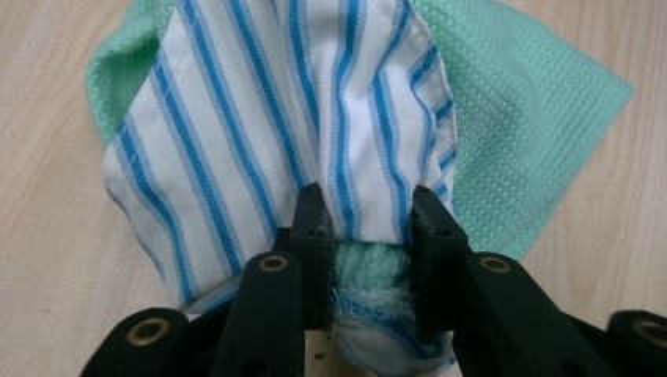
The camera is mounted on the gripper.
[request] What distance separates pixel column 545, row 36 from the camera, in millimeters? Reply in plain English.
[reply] Pixel column 545, row 36 has a depth from the camera of 118 millimeters.
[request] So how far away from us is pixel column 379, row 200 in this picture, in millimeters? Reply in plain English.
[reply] From where the picture was taken, pixel column 379, row 200 is about 87 millimeters away.
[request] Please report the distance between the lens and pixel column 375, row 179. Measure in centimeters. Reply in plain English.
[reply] From where the picture was taken, pixel column 375, row 179 is about 8.8 centimeters away.
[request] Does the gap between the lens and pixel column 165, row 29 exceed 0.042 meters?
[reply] yes
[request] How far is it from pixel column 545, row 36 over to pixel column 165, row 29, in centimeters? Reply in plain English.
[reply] Between pixel column 545, row 36 and pixel column 165, row 29, the distance is 12.2 centimeters.
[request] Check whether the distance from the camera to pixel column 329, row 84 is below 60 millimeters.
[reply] no
